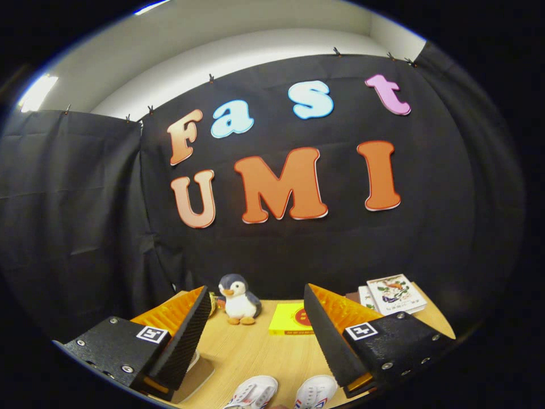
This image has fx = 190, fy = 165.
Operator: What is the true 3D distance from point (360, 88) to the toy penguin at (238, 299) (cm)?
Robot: 114.1 centimeters
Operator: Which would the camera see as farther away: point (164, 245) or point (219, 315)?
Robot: point (164, 245)
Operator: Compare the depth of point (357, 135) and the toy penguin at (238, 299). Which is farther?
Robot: point (357, 135)
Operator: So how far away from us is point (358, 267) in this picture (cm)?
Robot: 69.0 centimeters
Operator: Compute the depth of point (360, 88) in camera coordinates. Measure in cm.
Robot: 63.9 centimeters
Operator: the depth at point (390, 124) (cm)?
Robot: 62.3 centimeters
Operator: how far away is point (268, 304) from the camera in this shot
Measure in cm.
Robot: 64.1 centimeters
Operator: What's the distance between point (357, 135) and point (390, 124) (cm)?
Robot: 18.4 centimeters
